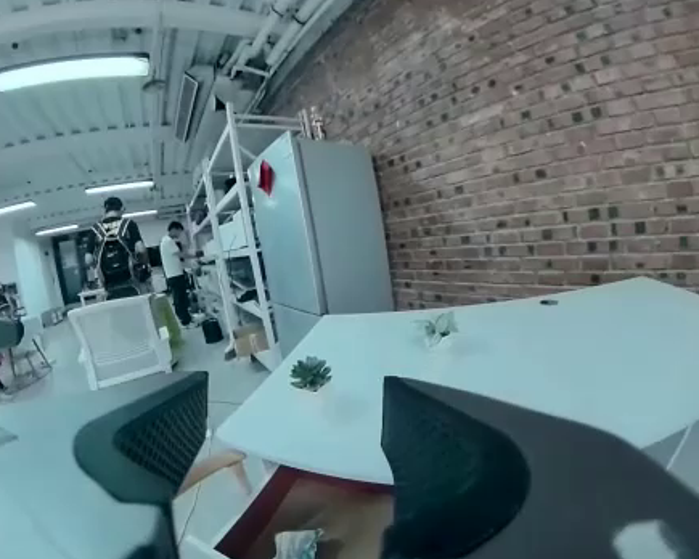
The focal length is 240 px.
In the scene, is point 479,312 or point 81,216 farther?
point 81,216

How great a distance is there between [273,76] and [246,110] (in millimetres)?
530

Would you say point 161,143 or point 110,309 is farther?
point 161,143

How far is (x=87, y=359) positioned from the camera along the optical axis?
79.4 centimetres

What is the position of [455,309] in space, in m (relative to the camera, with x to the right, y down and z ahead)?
(0.322, 0.091, 0.739)

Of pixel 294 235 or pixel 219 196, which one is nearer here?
pixel 294 235

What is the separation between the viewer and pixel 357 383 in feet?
1.454

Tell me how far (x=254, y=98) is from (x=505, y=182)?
210.1cm

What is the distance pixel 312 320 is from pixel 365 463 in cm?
82.8

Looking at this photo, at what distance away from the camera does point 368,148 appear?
1297mm

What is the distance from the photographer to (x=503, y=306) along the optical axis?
688mm

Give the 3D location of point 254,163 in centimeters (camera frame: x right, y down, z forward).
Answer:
(-48.5, -62.2, 113.1)

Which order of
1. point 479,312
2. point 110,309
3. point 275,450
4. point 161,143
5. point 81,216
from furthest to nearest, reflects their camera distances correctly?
point 81,216, point 161,143, point 110,309, point 479,312, point 275,450

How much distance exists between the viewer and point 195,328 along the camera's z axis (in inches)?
110.58

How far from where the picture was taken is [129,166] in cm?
261.3

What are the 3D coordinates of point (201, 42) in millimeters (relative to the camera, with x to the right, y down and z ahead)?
(-1059, -1886, 1161)

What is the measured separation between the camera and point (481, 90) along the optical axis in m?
0.805

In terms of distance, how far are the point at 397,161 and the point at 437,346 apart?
100.7cm

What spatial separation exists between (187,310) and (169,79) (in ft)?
9.600

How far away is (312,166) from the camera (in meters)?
0.972

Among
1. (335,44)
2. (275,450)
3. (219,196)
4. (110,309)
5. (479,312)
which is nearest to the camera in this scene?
(275,450)

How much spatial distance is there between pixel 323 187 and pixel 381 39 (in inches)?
36.48

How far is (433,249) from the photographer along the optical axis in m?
1.207
